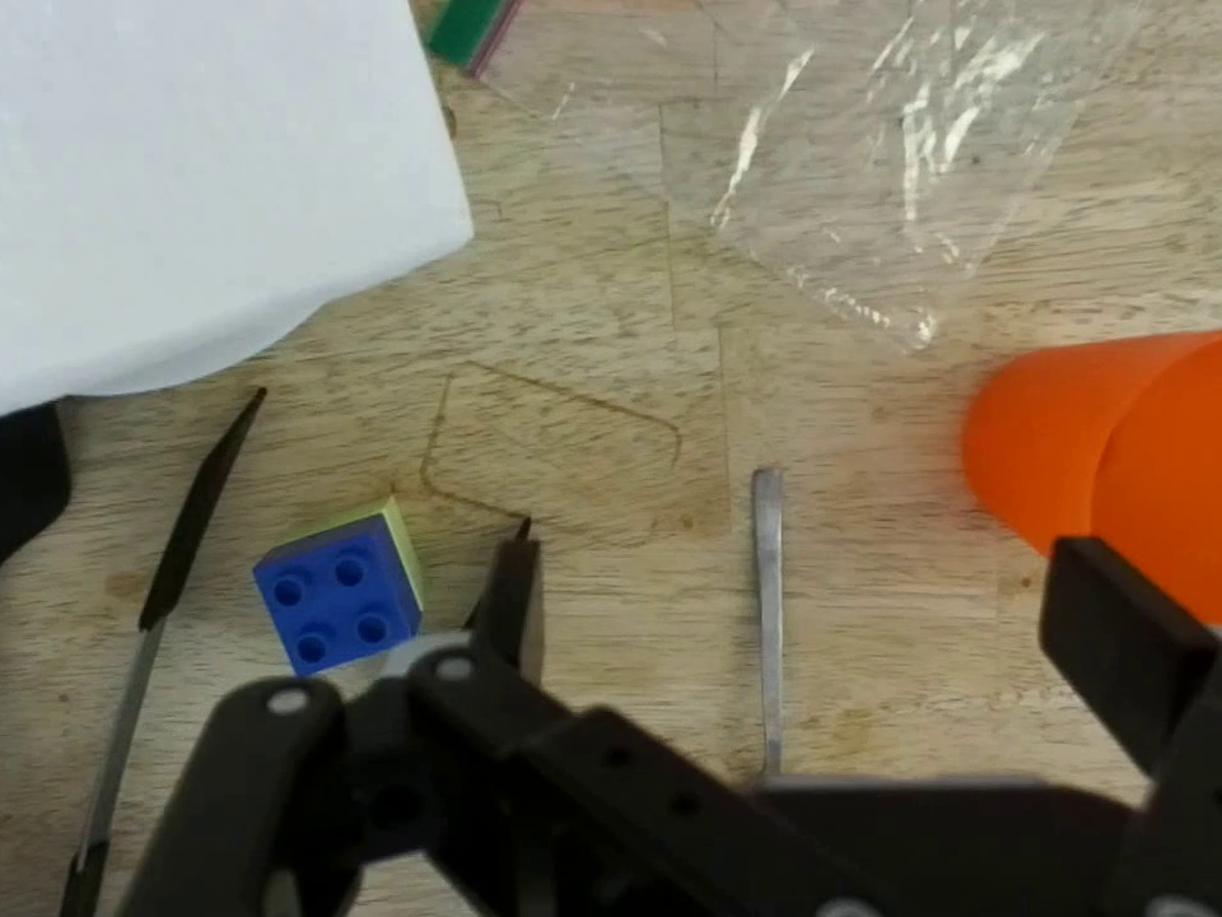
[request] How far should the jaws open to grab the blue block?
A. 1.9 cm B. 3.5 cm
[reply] B.
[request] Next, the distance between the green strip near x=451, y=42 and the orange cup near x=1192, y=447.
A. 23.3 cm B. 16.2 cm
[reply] A.
